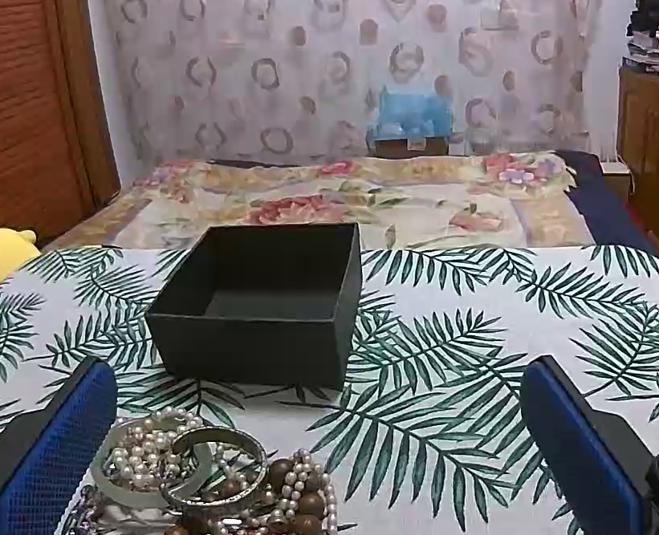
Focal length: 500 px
Tell me the distance from the camera to pixel (622, 231). Round it. Answer: The camera is 1.0 metres from pixel (622, 231).
Tell me the distance from the viewpoint to pixel (475, 126). Round it. Answer: Roughly 2.1 metres from the viewpoint.
depth of pixel (83, 152)
Round it. Answer: Pixel (83, 152) sits about 1.4 metres away.
distance from camera to pixel (559, 235)? Round it. Answer: I'd say 1.0 metres.
how far away is pixel (135, 142) from the camera in this shot
Round it. Answer: The camera is 2.4 metres from pixel (135, 142).
What distance is pixel (289, 79) from the camera at? Round it. Answer: Roughly 2.1 metres.
How far is pixel (135, 142) located from pixel (83, 152)? Round it. Answer: 1.0 metres or so.
